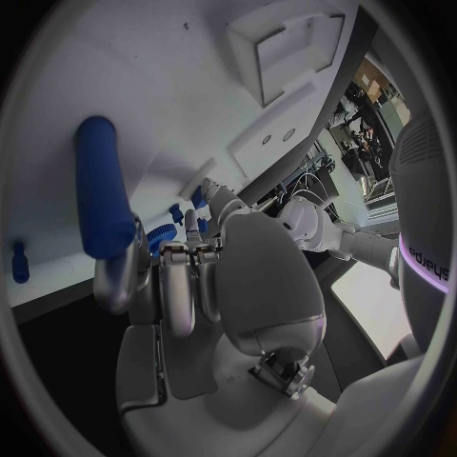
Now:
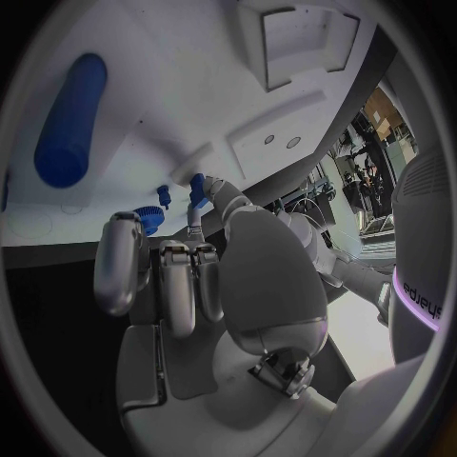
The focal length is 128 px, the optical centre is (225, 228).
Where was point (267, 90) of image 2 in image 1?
[263, 107]
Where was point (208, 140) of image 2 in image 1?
[212, 156]
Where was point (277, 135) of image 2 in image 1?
[273, 134]
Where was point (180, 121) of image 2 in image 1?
[185, 148]
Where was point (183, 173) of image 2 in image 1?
[191, 190]
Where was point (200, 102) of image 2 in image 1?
[202, 127]
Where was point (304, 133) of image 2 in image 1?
[298, 124]
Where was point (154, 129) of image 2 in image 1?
[163, 162]
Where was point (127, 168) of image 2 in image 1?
[140, 200]
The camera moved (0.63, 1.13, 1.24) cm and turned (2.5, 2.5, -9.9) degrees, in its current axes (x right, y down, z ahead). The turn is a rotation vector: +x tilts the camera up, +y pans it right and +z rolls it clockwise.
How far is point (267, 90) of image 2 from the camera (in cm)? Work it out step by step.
Match in image 1: (263, 107)
Lens distortion: too large to triangulate
Estimated depth ≈ 5.6 cm
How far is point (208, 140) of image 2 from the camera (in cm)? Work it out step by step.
Match in image 1: (212, 156)
Lens distortion: too large to triangulate
Estimated depth ≈ 10.4 cm
